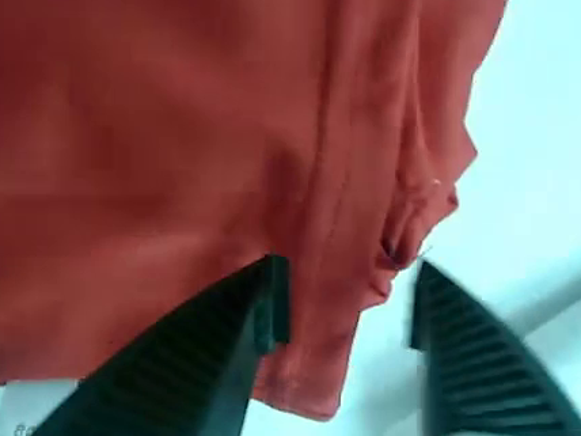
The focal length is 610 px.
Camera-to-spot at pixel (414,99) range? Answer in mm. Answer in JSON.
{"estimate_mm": 143}
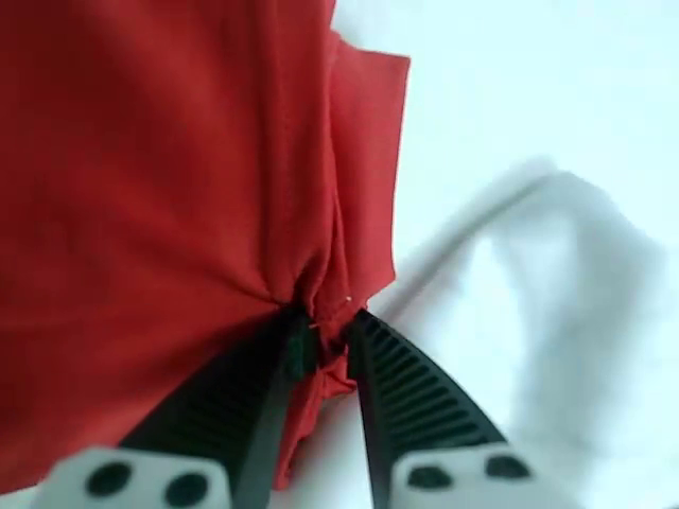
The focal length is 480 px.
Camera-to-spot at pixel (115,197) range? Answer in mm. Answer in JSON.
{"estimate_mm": 117}
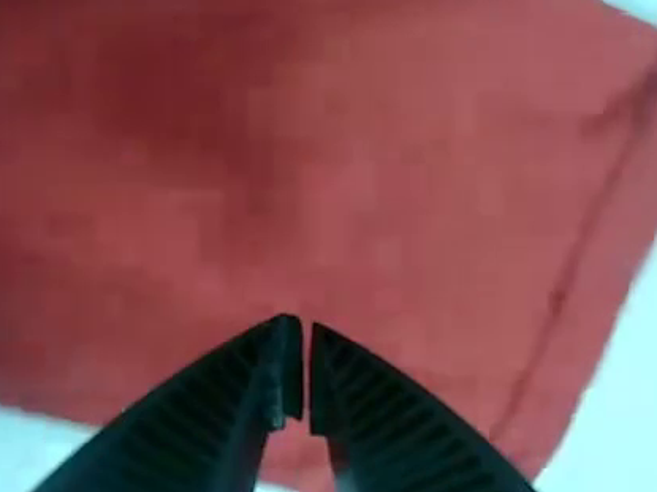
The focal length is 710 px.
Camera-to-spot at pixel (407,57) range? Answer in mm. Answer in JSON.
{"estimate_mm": 178}
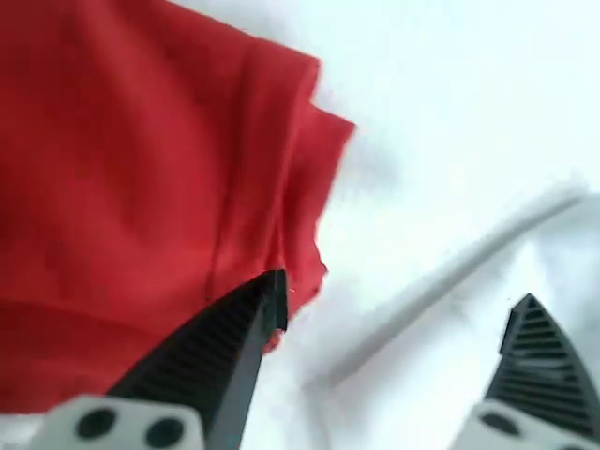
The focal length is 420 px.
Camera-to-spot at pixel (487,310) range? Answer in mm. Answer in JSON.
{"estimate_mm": 169}
